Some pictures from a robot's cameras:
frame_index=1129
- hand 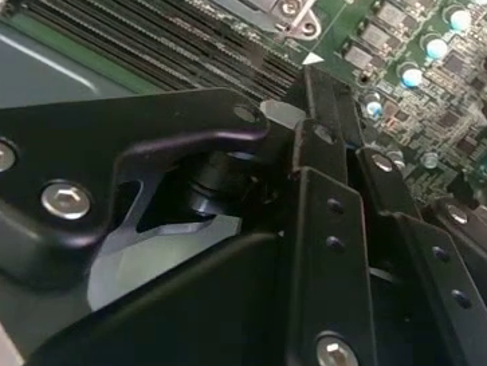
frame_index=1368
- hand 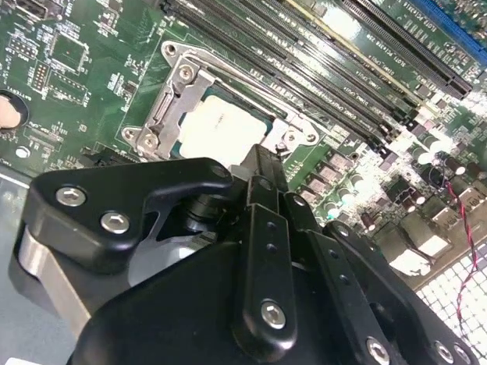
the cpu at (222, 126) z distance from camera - 0.179 metres
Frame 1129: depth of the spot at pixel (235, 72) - 0.220 metres
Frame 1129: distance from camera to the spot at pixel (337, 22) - 0.206 metres
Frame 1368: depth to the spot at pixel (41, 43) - 0.161 metres
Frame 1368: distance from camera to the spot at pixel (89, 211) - 0.069 metres
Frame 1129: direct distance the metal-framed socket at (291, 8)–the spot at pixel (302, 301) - 0.154 metres
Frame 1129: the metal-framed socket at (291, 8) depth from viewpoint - 0.200 metres
